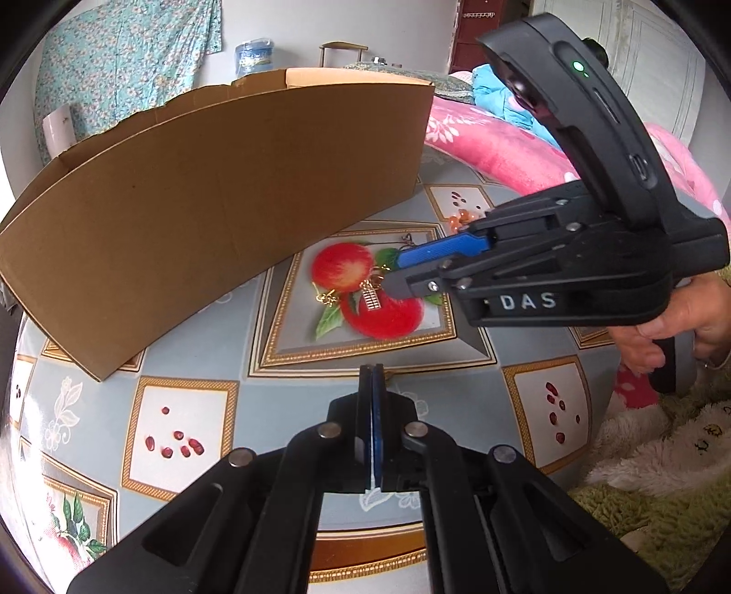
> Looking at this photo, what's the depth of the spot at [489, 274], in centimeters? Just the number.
10.0
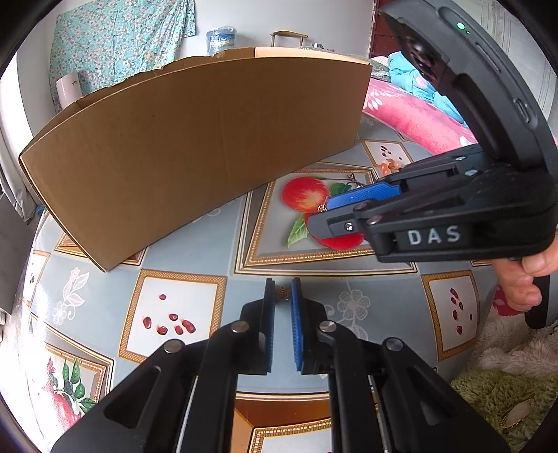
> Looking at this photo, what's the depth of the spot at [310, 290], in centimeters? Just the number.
13.1
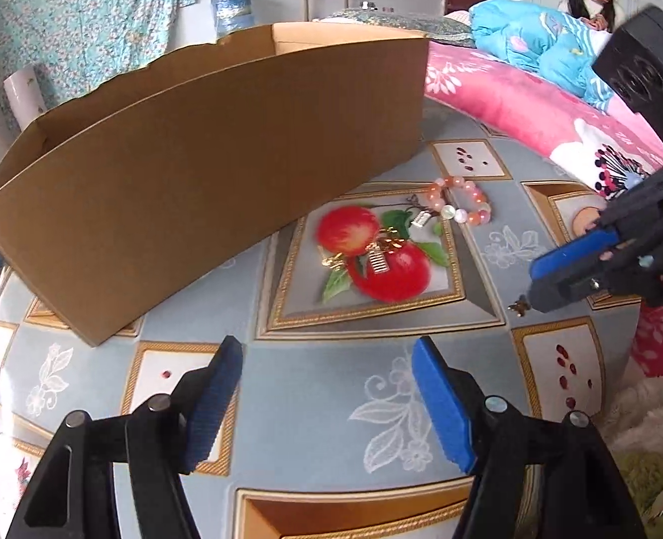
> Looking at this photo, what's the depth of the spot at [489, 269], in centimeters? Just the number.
17.6
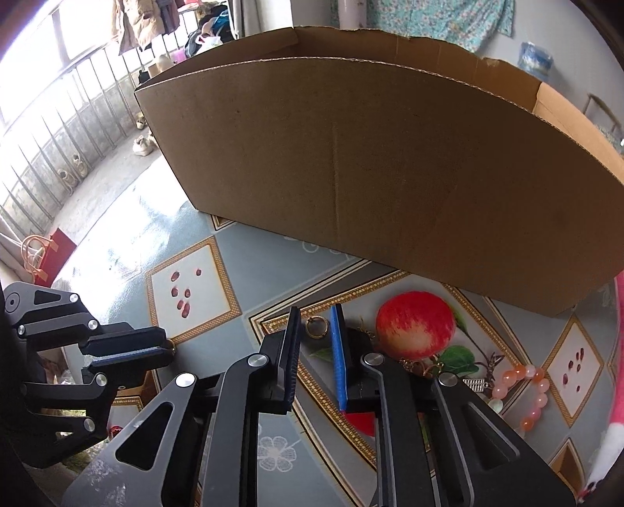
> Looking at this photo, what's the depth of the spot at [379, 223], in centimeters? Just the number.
12.7
